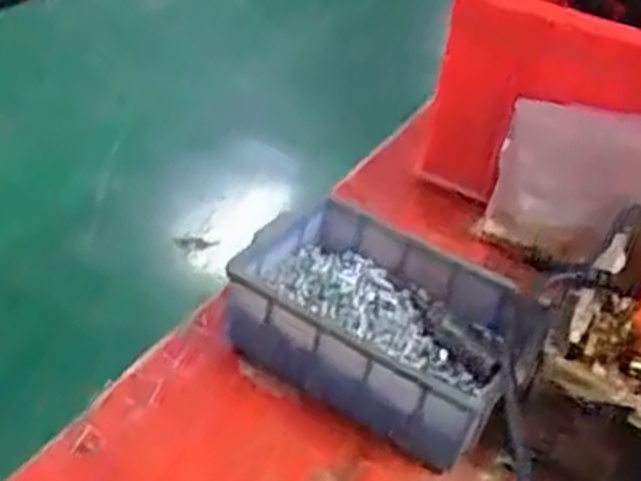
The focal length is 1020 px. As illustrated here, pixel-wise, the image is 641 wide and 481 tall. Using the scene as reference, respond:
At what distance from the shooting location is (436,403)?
18.61 inches

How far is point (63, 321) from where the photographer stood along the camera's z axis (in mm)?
1677

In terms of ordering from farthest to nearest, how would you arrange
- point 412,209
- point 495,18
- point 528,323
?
point 412,209
point 495,18
point 528,323

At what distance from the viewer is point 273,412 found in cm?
52.1

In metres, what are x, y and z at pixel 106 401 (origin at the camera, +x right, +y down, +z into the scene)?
(-0.103, 0.078, 0.488)

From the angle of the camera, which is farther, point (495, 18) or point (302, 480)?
point (495, 18)

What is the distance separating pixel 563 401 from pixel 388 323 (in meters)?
0.097

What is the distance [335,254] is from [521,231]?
0.455 feet

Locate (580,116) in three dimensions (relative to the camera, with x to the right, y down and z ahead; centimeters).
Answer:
(14.9, -7.2, 60.4)

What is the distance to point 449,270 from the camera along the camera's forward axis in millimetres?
550

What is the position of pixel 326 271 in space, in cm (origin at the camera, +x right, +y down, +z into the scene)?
(0.3, 1.7, 55.6)

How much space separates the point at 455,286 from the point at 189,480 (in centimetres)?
17.5

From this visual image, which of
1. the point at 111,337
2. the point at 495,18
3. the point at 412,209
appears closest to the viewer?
the point at 495,18

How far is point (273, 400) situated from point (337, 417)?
3.4 cm

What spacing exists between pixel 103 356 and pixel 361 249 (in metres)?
1.142

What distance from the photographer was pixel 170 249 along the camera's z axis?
6.410 ft

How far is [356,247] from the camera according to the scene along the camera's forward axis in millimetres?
571

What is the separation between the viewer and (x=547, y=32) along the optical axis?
61.3 centimetres

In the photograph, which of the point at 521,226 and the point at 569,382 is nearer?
the point at 569,382

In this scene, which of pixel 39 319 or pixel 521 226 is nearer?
pixel 521 226

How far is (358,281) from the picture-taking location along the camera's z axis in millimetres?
553

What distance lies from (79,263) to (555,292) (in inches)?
52.27

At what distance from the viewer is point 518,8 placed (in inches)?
23.86
